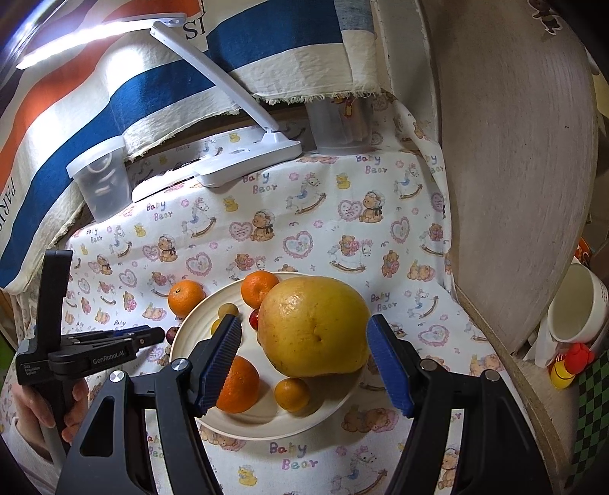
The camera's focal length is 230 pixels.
(1) Find the depth of the big yellow pomelo at <314, 328>. In mm, please. No need to be exact.
Solution: 140 millimetres
(2) So how far away from us is the cream plate at <335, 407> in this picture? In mm, please. No need to be exact.
Solution: 139 millimetres
(3) What's the distance from my viewpoint to the small red fruit at <172, 334>? In mm, please. No need to be exact.
Solution: 223 millimetres
